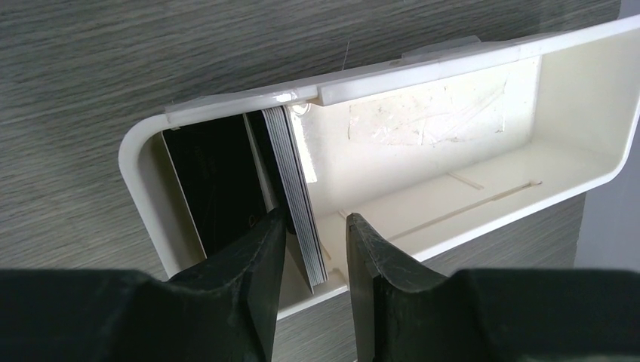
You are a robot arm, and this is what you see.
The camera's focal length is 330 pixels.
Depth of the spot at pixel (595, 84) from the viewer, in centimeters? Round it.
That's 21 cm.
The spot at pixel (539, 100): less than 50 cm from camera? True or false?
True.
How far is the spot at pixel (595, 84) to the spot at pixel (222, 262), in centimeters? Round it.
I'd say 25 cm.
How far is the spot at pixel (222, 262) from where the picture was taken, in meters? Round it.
Roughly 0.09 m.
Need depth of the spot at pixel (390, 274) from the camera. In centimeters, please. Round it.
8 cm from the camera.
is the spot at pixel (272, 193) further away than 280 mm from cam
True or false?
False.
